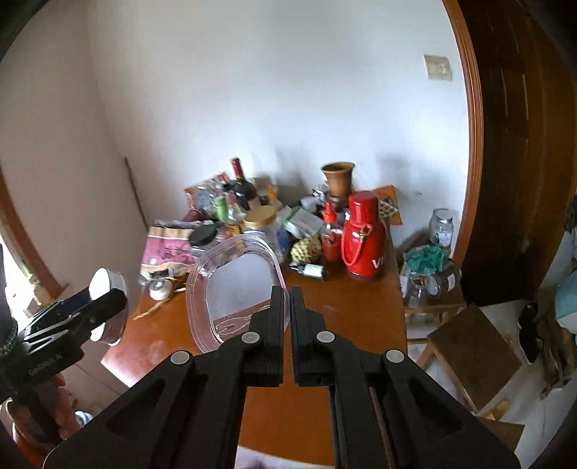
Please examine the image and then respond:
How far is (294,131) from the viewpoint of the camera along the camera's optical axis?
2.133 ft

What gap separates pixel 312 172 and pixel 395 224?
324mm

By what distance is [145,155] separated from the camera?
82.7 cm

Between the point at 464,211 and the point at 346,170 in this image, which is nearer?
the point at 346,170

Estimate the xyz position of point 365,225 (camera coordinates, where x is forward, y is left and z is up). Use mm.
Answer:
(413, -164, 26)

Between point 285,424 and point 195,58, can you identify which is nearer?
point 285,424

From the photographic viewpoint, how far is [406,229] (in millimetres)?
741

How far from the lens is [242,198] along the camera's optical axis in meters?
0.634

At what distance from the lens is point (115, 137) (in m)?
0.800

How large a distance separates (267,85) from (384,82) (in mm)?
361

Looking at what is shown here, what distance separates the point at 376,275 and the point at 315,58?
62.7cm

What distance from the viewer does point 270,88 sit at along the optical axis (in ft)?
1.889

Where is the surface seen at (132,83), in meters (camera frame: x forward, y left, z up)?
(0.616, 0.655, 0.676)

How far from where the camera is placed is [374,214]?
0.407 metres

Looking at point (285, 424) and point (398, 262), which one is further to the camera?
point (398, 262)

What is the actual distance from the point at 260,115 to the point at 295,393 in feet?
2.457

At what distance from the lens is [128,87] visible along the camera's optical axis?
62.8 centimetres
